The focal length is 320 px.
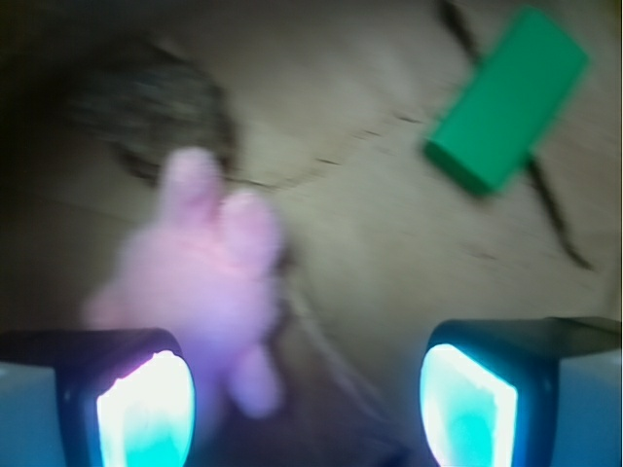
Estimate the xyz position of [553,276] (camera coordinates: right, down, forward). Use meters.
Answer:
(0.099, 0.015, 0.117)

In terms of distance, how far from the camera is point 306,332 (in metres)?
0.113

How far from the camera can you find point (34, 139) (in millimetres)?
117

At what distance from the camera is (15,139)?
0.116 metres

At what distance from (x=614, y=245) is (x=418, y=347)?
0.094 metres

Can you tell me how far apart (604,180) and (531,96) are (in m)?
0.052

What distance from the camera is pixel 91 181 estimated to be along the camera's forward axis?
0.116m

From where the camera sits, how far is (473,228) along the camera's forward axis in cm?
11.9

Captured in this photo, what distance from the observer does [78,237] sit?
114 mm

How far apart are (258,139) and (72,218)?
7.5cm

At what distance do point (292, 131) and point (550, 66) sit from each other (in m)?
0.100

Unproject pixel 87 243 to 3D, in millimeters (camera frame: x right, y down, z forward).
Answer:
(-76, 2, 114)

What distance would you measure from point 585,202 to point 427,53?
3.44 inches

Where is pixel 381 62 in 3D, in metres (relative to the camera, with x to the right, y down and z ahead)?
(0.033, -0.069, 0.123)

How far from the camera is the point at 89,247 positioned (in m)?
0.114

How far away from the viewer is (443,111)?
121 millimetres

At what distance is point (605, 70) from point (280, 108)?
0.149m

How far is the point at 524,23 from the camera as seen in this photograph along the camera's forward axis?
0.111 meters
